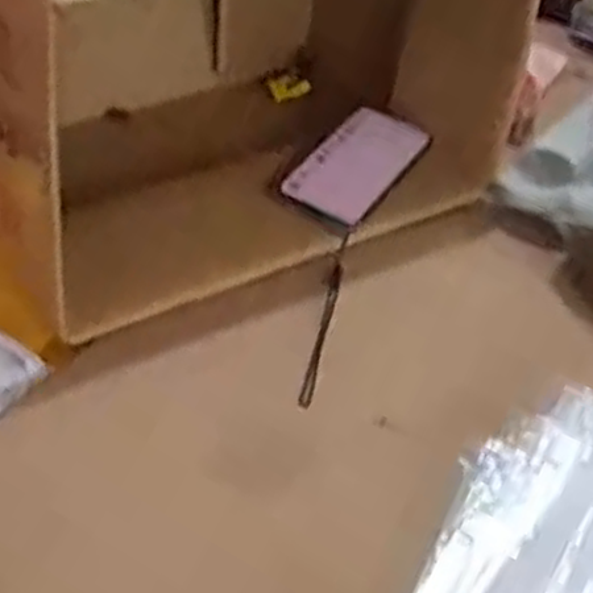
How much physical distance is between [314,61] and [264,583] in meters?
0.581

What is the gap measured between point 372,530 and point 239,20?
0.535 meters

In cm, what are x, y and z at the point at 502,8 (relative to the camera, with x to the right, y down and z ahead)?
(17.0, -23.7, 77.1)

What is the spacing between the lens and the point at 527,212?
807 mm

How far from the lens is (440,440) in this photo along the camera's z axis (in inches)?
24.92

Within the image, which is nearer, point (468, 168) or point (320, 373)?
point (320, 373)

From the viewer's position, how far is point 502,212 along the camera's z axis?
2.727ft

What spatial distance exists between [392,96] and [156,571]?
1.622 ft

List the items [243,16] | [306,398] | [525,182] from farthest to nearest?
[243,16]
[525,182]
[306,398]

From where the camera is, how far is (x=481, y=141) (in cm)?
81.8

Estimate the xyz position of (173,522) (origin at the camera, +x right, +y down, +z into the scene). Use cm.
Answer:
(-7.7, 14.0, 59.5)

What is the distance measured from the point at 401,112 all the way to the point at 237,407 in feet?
1.228

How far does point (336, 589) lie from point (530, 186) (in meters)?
0.387

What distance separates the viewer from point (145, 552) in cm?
58.6

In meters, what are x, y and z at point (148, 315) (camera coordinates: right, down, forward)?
(-0.108, 0.014, 0.684)

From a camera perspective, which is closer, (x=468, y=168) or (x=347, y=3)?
(x=468, y=168)

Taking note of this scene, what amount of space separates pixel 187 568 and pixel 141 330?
16.7 centimetres

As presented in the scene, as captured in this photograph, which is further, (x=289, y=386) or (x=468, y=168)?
(x=468, y=168)

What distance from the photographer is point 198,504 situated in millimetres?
602

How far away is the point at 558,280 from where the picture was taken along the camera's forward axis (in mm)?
815

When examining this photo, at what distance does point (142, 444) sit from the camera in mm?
600

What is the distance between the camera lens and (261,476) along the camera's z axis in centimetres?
61.5

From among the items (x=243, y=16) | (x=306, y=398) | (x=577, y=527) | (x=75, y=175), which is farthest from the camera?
(x=243, y=16)
